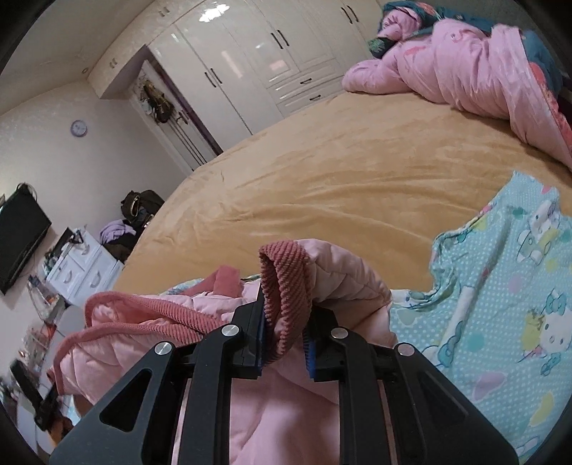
(1) If you stretched a string from the point at column 162, row 94 straight to the point at column 195, row 236, how long would it be, in feet? Round it. Number only.
Solution: 8
(2) If you stretched a string from the point at column 454, row 315 straight to the point at column 180, row 149, how long would it be, in feet? Round it. Number only.
Solution: 11
(3) If you stretched a string from the point at column 319, row 105 straight to the point at column 271, row 47, how long would it be, in feet? Round it. Number only.
Solution: 4
(4) How far does the camera sit from the point at column 135, row 128, in feet? Round it. Number only.
Solution: 8
